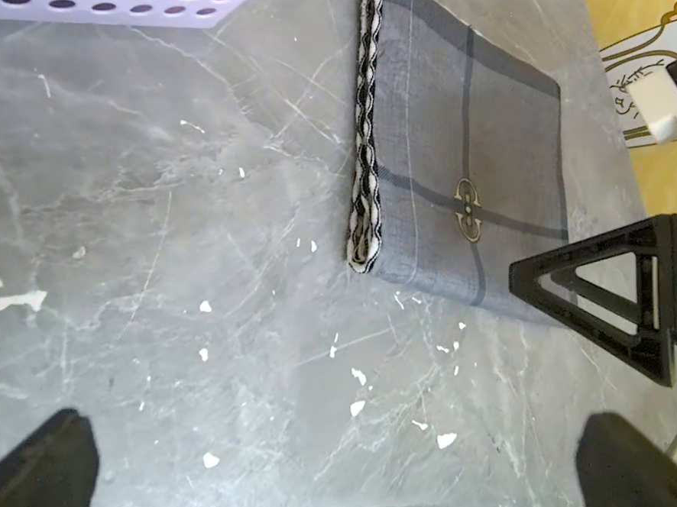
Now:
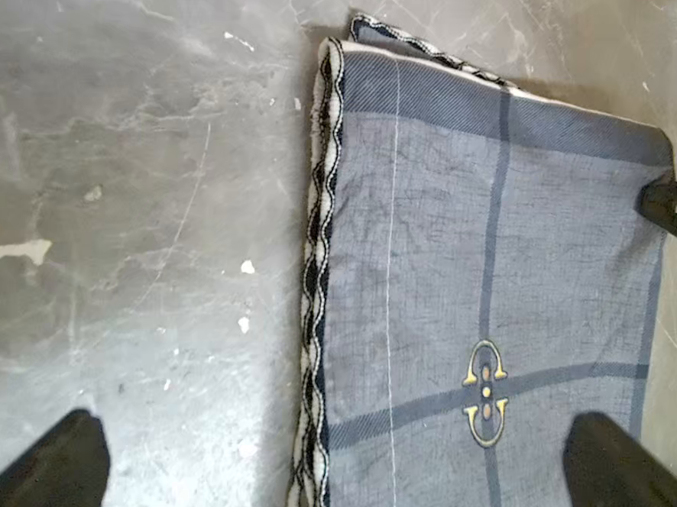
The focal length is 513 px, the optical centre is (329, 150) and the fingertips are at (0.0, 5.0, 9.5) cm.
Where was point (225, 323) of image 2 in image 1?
[188, 353]
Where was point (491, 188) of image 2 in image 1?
[406, 232]
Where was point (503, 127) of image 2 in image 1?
[410, 188]
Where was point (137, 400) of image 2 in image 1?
[117, 419]
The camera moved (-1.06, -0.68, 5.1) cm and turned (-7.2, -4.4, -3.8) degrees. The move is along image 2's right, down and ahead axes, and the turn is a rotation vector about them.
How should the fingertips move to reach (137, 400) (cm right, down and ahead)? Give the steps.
Match in image 1: (117, 419)
Lens distortion: small
Without the rotation = (117, 419) rotated by (7.2, 4.4, 3.8) degrees = (158, 323)
Shift in y = 323 - 400 = -77 px
Pixels from centre = 323 - 150 = 173 px
Depth = (focal length * move down - pixels from centre * move ahead) / shift = (513 * (-0.68) - 173 * 5.1) / (-77) = (-348.84 - 882.3) / (-77) = -1231.14 / (-77) = 16.0 cm
Right of the camera ~ -6.0 cm
Down from the camera ~ 7.3 cm
From the fingertips = (right, down, depth) - fingertips = (-6.0, 7.3, 16.0) - (0.0, 5.0, 9.5) = (-6.0, 2.3, 6.5) cm
Between the fingers? no
